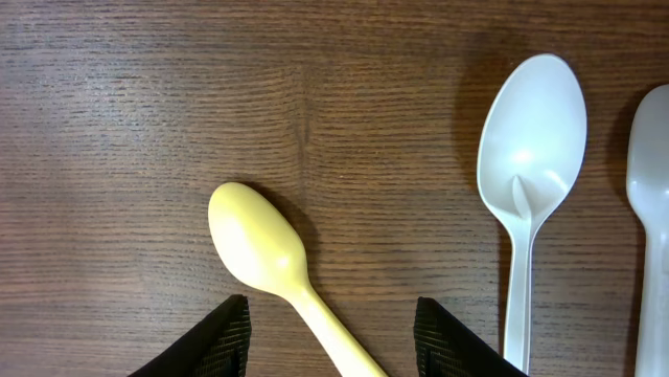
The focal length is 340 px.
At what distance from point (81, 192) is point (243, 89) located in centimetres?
8.5

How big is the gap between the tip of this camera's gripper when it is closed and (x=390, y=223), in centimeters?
5.8

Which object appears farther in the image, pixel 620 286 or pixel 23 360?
pixel 23 360

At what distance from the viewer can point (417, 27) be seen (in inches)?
4.86

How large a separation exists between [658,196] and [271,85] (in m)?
0.151

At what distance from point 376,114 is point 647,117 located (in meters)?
0.097

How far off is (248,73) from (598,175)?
5.69 inches

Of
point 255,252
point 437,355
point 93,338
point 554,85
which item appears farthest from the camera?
point 93,338

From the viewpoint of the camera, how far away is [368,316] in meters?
0.155

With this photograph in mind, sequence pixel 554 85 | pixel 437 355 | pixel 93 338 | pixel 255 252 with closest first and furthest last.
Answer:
pixel 437 355
pixel 554 85
pixel 255 252
pixel 93 338

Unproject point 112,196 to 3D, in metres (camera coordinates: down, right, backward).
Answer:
(0.004, -0.094, -0.145)

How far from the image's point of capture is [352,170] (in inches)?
5.43

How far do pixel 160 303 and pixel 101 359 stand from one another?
48 mm

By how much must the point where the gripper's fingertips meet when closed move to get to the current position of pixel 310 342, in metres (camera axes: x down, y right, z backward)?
(0.039, -0.010, -0.066)

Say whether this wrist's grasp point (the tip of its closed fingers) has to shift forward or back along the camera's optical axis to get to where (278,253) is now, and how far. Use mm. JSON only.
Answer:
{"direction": "forward", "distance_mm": 42}

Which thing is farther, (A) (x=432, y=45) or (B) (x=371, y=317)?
(B) (x=371, y=317)

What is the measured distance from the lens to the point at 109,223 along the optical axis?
14.8cm

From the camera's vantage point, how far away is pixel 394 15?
12.3 centimetres

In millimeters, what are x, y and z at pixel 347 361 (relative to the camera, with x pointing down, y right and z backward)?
(81, 8, -157)

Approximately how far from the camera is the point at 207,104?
0.438 ft

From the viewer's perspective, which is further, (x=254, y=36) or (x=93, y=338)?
(x=93, y=338)

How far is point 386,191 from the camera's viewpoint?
0.140 m

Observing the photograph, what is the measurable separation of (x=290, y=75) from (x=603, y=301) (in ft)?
0.545

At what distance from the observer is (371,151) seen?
136mm

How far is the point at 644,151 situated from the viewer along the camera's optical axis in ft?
0.397

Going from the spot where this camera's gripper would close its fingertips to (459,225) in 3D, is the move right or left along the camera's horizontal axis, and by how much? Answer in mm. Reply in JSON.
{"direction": "right", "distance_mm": 54}

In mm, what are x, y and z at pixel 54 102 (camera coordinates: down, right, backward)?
(-34, -112, -135)
